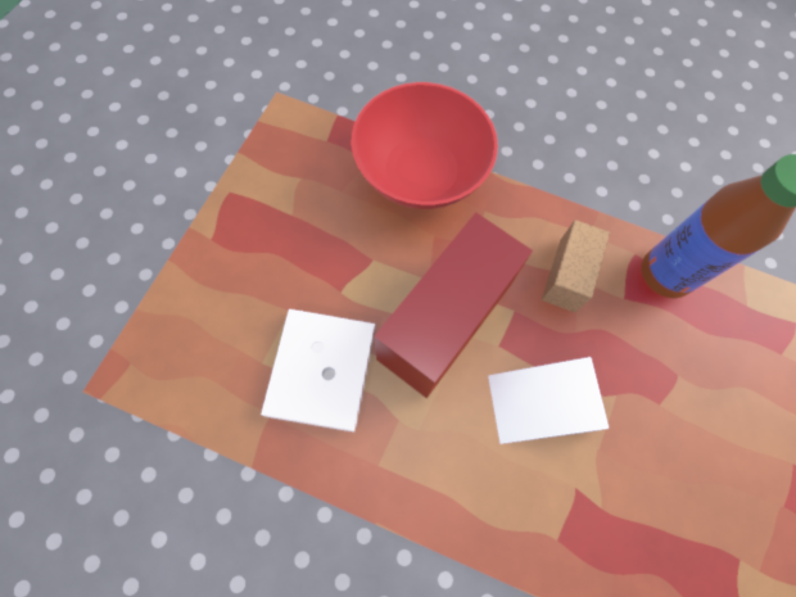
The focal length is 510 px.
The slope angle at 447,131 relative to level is 45°.
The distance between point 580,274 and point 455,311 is 12 centimetres.
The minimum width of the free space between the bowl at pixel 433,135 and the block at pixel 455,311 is 3 centimetres.
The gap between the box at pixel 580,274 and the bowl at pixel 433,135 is 8 centimetres.
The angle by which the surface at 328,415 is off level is 0°.
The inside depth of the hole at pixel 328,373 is 1 centimetre.
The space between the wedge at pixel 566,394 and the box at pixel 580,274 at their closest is 4 centimetres.
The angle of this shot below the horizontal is 70°.
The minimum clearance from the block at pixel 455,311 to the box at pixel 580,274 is 3 centimetres.
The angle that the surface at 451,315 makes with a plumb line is 90°.
